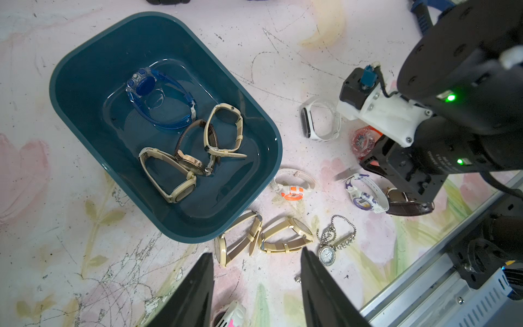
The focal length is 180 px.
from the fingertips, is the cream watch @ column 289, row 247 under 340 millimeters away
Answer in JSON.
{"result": true}
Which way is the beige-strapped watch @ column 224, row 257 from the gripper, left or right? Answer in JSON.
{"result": "left"}
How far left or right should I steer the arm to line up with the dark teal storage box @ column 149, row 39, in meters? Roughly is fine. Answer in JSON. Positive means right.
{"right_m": -0.14}
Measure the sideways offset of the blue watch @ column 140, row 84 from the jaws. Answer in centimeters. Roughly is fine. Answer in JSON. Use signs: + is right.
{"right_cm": -15}
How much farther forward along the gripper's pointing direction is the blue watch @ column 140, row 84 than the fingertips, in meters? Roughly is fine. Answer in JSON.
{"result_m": 0.19}
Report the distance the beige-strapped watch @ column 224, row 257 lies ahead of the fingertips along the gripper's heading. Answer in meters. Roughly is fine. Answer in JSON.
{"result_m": 0.08}
